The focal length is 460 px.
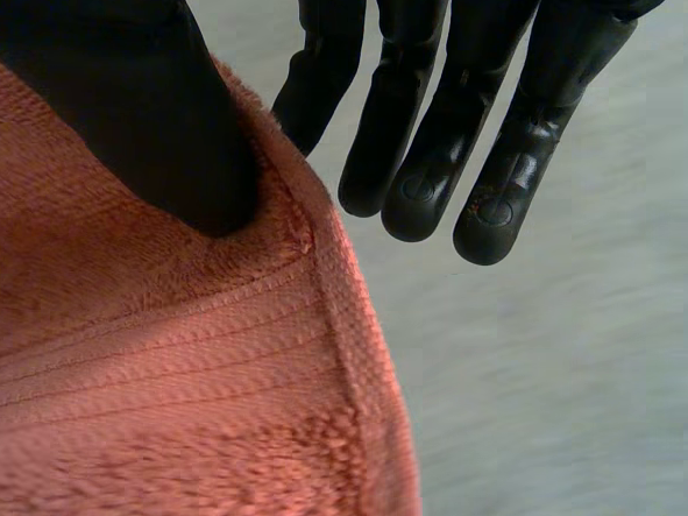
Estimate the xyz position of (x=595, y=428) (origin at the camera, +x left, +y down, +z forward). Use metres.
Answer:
(-0.323, 0.218, 0.587)

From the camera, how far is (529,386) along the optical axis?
0.592 meters

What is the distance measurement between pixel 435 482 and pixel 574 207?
40.2cm

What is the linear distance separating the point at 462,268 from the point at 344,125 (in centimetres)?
23.8

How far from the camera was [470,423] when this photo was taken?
0.605 meters

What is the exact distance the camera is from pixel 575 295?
0.575 metres

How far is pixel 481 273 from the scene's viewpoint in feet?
1.921

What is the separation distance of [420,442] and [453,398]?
0.244ft

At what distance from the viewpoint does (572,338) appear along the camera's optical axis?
58.0 centimetres

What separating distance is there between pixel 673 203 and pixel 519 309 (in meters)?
0.224

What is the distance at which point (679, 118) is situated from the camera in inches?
21.44

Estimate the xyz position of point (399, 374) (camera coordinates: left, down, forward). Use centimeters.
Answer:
(-7.4, 15.4, 60.9)

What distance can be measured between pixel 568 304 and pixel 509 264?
3.52 inches

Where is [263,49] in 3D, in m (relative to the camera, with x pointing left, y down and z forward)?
(0.104, -0.270, 0.588)

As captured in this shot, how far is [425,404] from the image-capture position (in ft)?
1.998

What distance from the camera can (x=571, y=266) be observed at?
573 mm

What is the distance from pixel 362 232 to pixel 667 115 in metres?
0.395

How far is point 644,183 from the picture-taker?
0.555 meters
